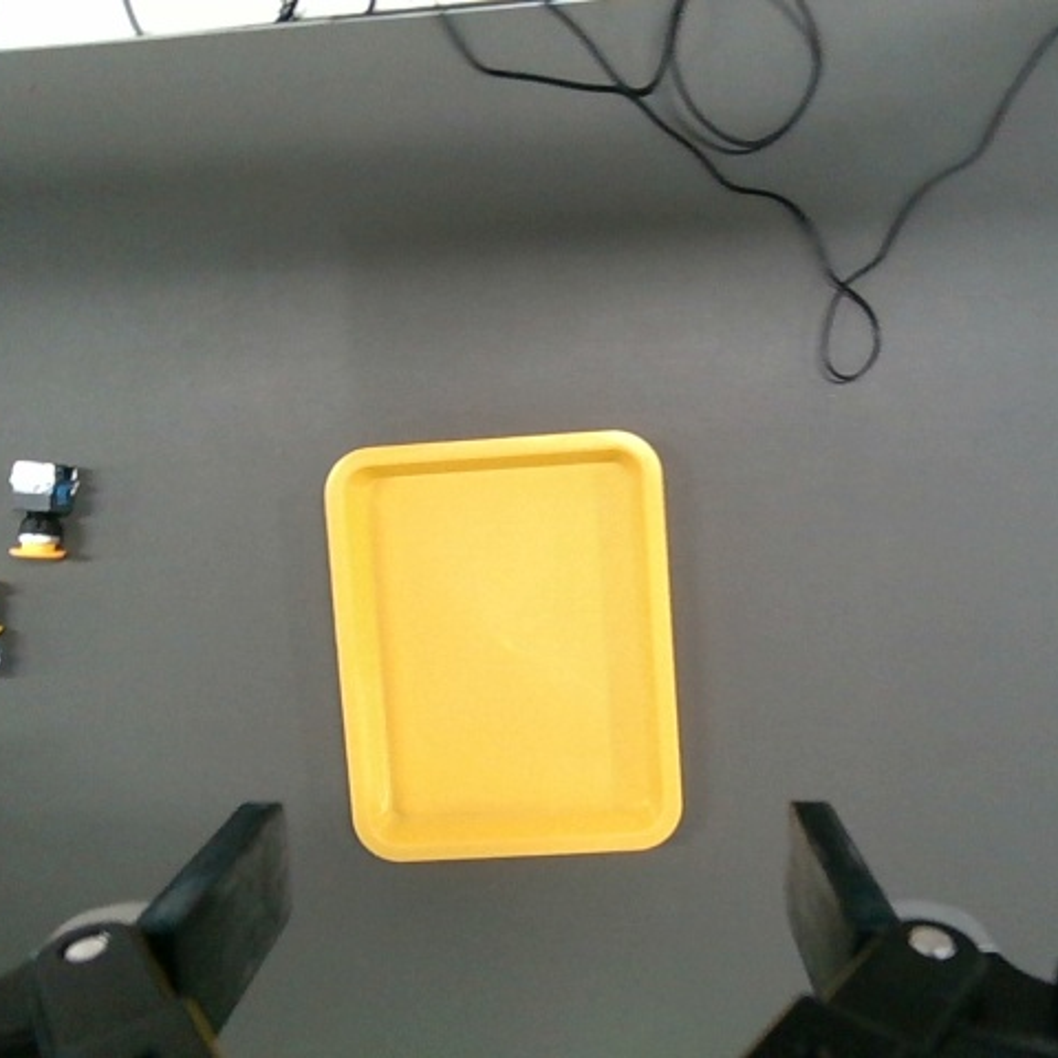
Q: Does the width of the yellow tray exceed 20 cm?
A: yes
